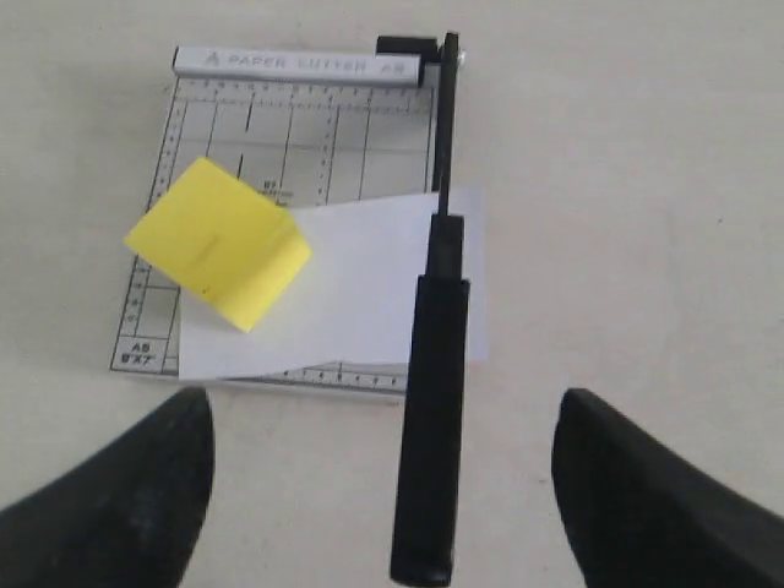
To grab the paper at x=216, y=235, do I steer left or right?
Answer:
Left.
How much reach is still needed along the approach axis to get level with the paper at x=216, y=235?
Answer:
0.184 m.
